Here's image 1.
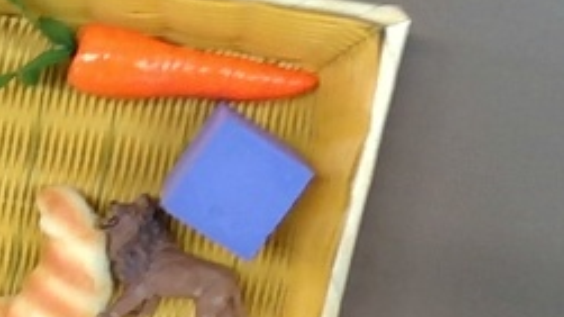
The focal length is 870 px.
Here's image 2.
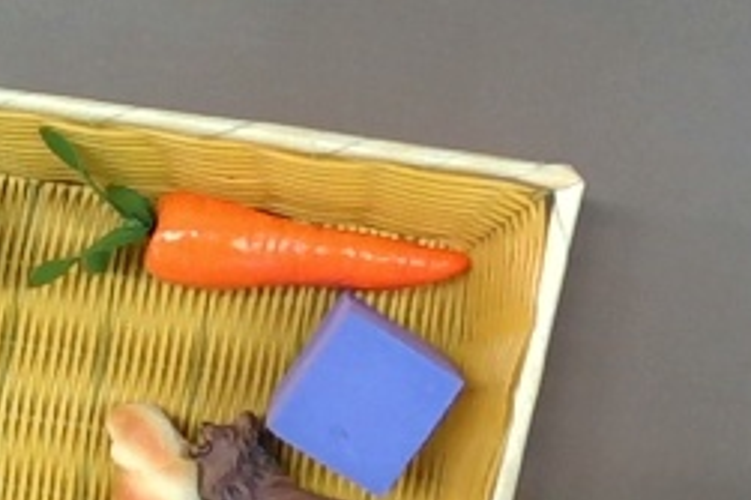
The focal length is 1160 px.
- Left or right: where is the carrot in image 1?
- left
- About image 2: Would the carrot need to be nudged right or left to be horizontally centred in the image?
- right
